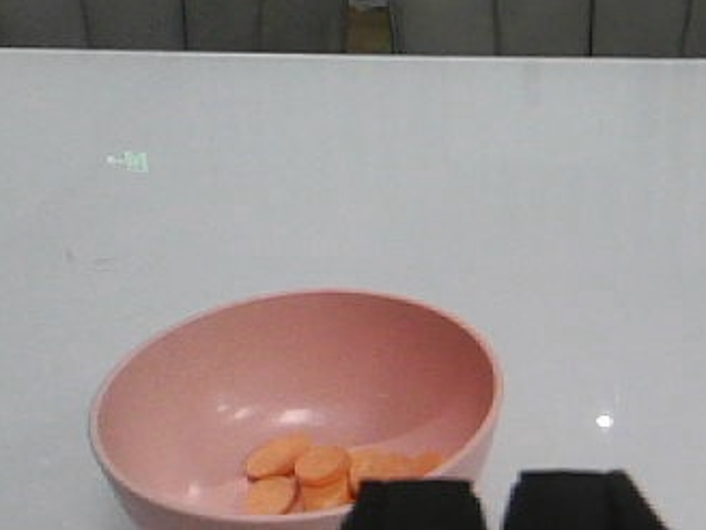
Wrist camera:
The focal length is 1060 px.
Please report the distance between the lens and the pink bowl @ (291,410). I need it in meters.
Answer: about 0.425 meters
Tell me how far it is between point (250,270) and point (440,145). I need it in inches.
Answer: about 8.2 inches
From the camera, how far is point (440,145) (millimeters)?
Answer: about 722 millimeters
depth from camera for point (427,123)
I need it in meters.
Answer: about 0.759 meters
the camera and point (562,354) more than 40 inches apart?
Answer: no
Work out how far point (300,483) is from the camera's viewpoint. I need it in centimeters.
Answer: about 37.7 centimeters
